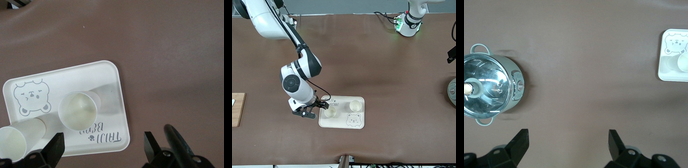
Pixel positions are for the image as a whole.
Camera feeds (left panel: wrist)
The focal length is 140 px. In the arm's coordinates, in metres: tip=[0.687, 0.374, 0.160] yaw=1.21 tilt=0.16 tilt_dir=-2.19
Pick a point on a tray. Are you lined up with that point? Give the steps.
Tray: at (105, 75)
Spot straight below the gripper: (118, 104)
Error right in the picture ≈ -0.031 m
Error up in the picture ≈ 0.068 m
Picture right, in the arm's axes = (cos(yaw), sin(yaw)) = (cos(1.21), sin(1.21)) = (0.353, 0.936)
Picture up, in the arm's axes = (-sin(yaw), cos(yaw)) = (-0.936, 0.353)
Move = error right × picture right + error up × picture up = -0.031 × (0.353, 0.936) + 0.068 × (-0.936, 0.353) = (-0.075, -0.005) m
Target = tip + move = (0.687, 0.374) + (-0.075, -0.005) = (0.612, 0.369) m
Distance to move = √((-0.075)² + (-0.005)²) = 0.075 m
Lined up (within 0.02 m)? 0.075 ≥ 0.02, so no
